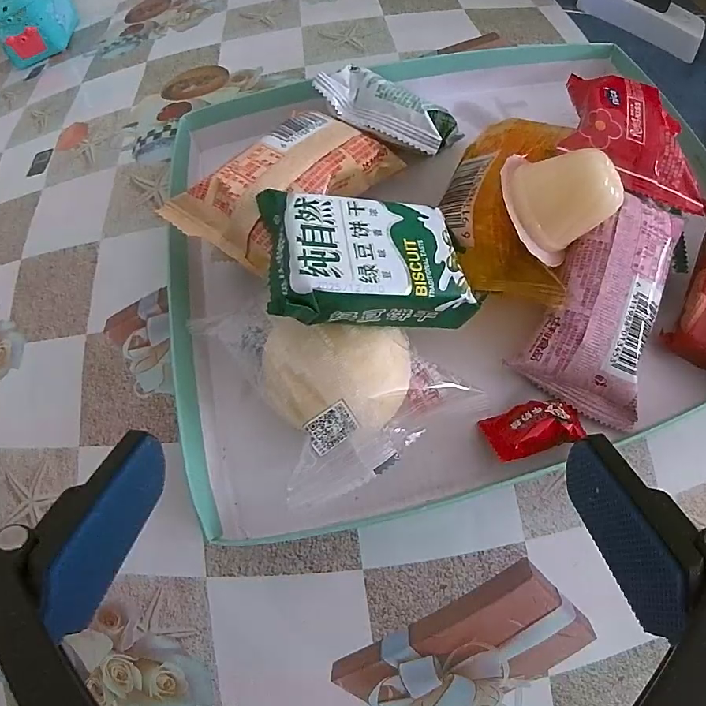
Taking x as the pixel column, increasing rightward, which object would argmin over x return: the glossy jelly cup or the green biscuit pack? the green biscuit pack
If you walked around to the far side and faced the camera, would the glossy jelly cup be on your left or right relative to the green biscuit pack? left
